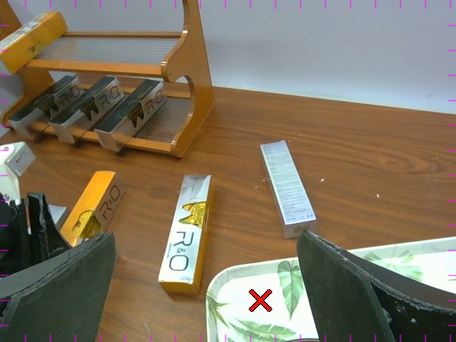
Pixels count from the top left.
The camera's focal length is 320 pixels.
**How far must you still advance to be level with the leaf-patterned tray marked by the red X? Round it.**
around 3 in

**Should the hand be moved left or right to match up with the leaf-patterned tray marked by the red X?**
right

